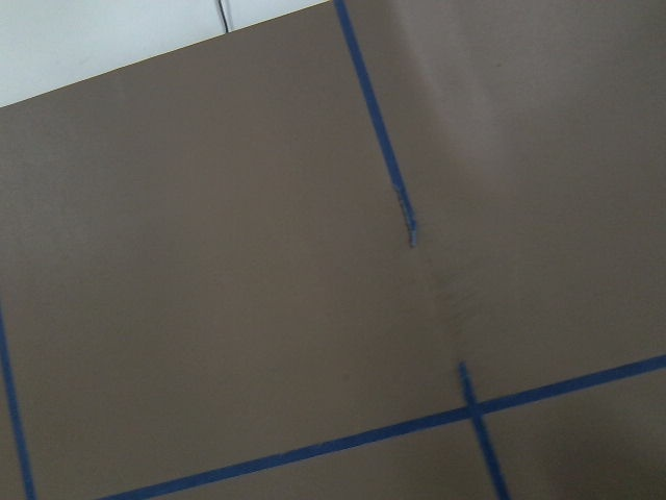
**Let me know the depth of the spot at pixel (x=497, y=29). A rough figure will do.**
455 mm.

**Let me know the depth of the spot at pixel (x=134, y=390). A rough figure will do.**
445 mm.

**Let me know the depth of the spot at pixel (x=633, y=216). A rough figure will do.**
417 mm.

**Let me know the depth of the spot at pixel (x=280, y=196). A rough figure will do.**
456 mm.

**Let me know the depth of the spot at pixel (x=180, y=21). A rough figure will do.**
536 mm.

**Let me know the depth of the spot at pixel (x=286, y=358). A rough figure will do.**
433 mm.

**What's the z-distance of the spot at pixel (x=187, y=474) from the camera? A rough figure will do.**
429 mm.

